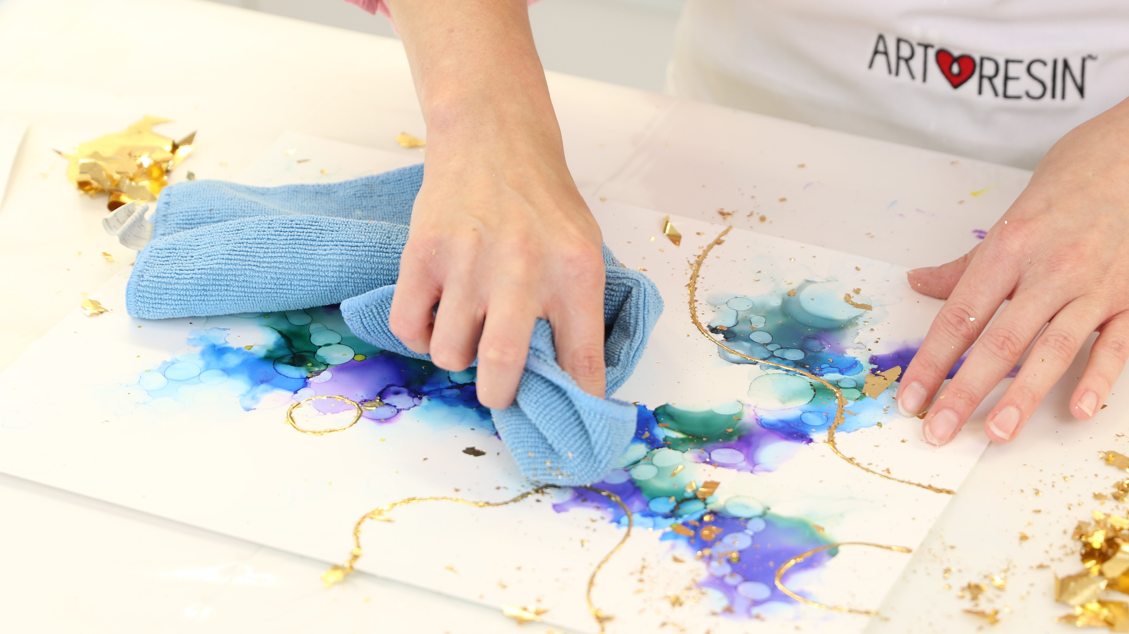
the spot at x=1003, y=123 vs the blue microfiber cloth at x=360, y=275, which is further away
spot at x=1003, y=123
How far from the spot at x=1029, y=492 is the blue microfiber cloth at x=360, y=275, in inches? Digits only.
14.7
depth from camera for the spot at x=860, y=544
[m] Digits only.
0.601
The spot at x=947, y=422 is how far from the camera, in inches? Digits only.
25.5
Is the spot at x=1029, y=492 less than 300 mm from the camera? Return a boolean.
false
